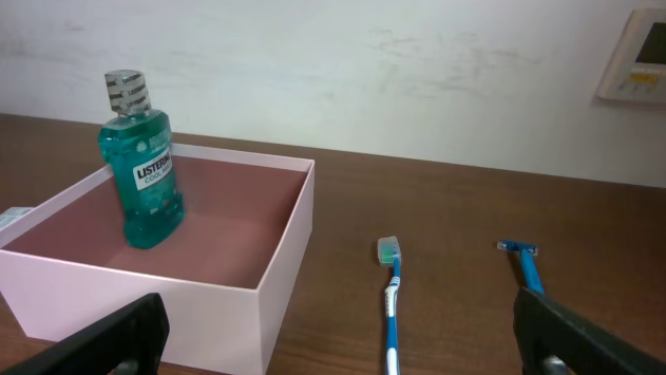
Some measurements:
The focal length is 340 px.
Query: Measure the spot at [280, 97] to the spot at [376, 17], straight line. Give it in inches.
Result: 8.1 inches
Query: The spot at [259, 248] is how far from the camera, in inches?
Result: 14.8 inches
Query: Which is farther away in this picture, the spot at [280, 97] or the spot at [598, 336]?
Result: the spot at [280, 97]
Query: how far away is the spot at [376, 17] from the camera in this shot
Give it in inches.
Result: 20.6 inches
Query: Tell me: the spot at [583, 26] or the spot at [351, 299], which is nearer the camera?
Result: the spot at [351, 299]
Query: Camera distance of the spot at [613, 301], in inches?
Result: 13.6 inches
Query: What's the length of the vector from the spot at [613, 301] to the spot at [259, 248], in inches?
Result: 14.6 inches
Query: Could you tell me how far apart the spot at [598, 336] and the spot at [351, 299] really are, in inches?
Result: 10.7 inches
